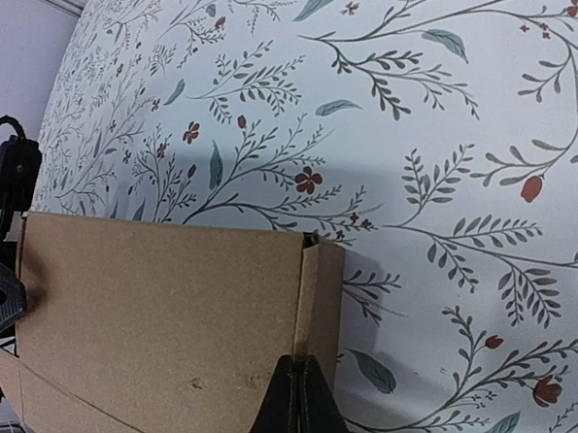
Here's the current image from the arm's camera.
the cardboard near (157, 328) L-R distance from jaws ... 5.5 cm to the left
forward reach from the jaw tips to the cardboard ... 2.3 cm
